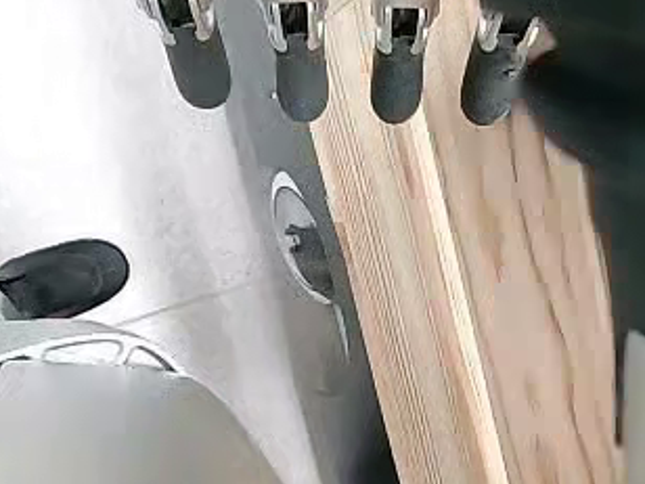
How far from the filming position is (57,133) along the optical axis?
66.7 cm

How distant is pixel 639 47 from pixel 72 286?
1.894 feet

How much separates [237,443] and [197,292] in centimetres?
57.2

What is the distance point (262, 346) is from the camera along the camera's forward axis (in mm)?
725

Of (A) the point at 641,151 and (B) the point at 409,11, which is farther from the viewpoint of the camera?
(B) the point at 409,11

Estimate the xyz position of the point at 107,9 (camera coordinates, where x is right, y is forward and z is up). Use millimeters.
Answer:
(-209, 689, 225)

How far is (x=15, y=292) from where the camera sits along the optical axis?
1.828 ft

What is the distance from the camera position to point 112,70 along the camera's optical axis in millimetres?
685

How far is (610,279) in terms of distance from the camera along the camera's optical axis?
0.067 meters

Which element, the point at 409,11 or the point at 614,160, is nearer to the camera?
the point at 614,160

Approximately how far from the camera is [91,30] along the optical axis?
2.237 ft

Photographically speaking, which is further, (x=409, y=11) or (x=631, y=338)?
(x=409, y=11)

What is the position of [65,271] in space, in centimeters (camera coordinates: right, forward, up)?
(-21.7, 57.6, -2.7)

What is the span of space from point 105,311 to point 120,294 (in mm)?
22

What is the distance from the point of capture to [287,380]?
0.722 m

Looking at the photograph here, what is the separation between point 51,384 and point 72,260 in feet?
1.451

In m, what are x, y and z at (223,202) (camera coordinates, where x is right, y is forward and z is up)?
(-0.106, 0.719, 0.041)

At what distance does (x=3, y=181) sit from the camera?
651 millimetres

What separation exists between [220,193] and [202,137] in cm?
6.1

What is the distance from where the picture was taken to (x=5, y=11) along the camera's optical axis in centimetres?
66.0

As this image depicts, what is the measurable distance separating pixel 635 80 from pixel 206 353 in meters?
0.680
